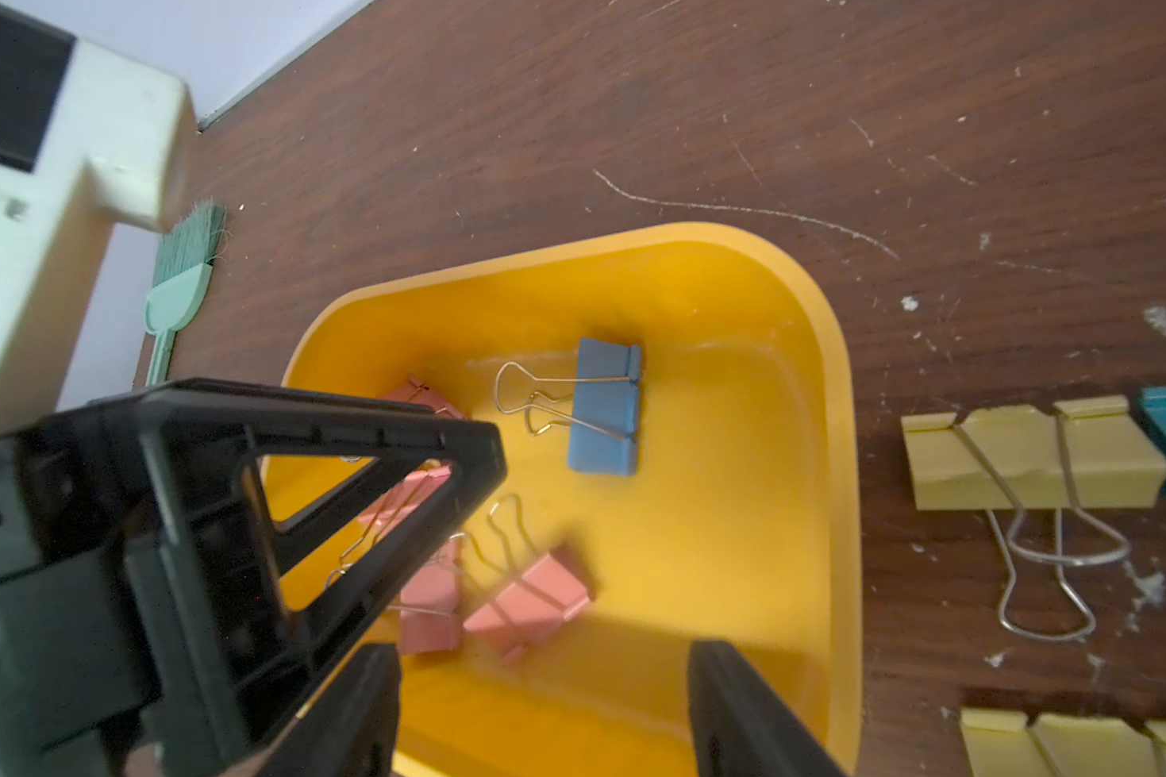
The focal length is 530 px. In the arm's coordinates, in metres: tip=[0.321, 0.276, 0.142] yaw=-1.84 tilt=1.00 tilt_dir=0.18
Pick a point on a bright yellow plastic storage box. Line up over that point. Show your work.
Bright yellow plastic storage box: at (715, 543)
Spot straight below the gripper: (713, 644)
Offset right in the image ≈ 0.006 m
Offset up in the image ≈ 0.032 m
Image right, in the arm's axes = (cos(yaw), sin(yaw)) = (cos(-1.84), sin(-1.84)) = (-0.266, -0.964)
Image up, in the arm's axes = (-sin(yaw), cos(yaw)) = (0.964, -0.266)
Move = offset right × image right + offset up × image up = 0.006 × (-0.266, -0.964) + 0.032 × (0.964, -0.266) = (0.029, -0.014) m
Goal = tip + move = (0.321, 0.276) + (0.029, -0.014) = (0.350, 0.262) m
Distance to move = √(0.029² + (-0.014)²) = 0.032 m
Already lined up (within 0.02 m)? 0.032 ≥ 0.02, so no
